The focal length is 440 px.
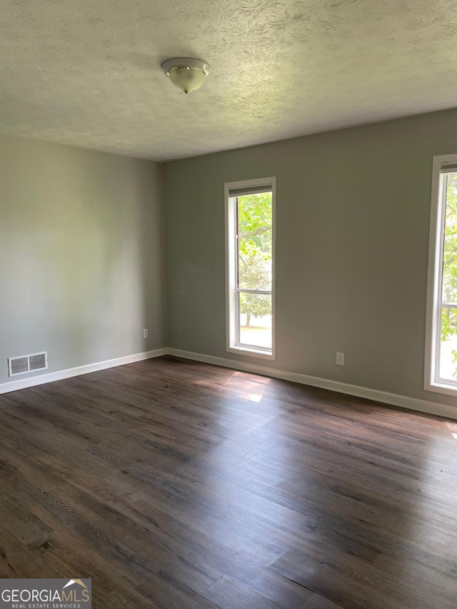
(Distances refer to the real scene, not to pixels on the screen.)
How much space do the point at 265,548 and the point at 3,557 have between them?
4.00 ft

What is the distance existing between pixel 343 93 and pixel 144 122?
5.59 ft

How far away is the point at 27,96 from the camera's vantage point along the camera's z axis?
3.12m

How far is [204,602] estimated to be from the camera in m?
1.78

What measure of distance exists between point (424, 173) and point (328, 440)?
232 centimetres

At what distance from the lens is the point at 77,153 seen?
4816 mm

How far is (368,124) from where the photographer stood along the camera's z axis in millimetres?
3939

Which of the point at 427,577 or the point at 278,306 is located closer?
the point at 427,577

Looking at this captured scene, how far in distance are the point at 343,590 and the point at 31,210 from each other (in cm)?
421

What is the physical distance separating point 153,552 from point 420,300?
2.88 metres

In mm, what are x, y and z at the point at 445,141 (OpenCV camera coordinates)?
(1751, -1315, 3549)

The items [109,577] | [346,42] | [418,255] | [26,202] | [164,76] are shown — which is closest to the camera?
[109,577]

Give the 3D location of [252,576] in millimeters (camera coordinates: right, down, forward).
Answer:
(104, 1185, 1914)

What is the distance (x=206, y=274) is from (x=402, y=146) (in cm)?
263

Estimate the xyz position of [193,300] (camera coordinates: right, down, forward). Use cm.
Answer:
(-45, -6, 564)

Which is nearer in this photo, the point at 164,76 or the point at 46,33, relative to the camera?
the point at 46,33

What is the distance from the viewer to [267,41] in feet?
7.55

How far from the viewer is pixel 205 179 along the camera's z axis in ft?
17.4

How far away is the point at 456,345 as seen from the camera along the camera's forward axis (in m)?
3.72

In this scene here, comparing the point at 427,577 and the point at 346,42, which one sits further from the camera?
the point at 346,42

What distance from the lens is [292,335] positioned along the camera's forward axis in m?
4.67

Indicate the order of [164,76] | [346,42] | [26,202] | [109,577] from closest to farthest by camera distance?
[109,577] < [346,42] < [164,76] < [26,202]

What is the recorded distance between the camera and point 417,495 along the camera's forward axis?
2533mm
